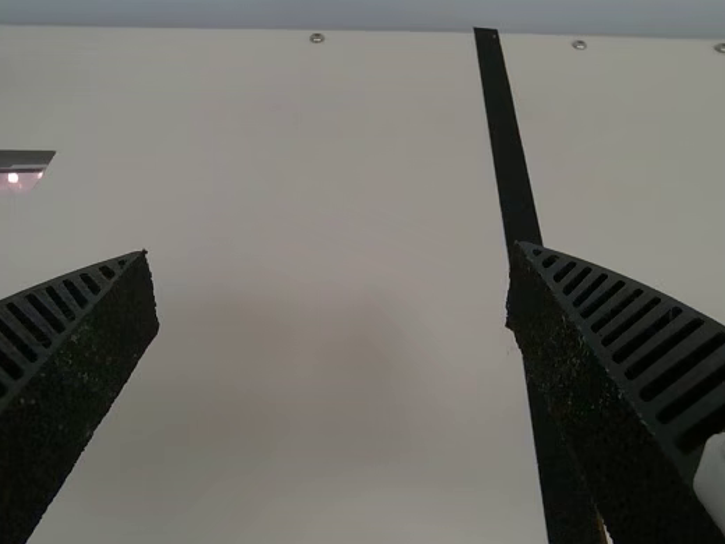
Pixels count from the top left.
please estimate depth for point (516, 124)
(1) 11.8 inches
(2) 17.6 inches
2
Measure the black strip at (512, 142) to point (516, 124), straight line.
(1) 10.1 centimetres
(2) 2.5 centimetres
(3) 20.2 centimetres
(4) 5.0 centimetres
2
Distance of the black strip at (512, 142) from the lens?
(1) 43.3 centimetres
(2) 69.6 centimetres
1
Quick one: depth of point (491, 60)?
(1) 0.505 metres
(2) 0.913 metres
1
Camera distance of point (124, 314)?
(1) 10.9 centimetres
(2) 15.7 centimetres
1
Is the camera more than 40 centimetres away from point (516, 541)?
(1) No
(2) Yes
1
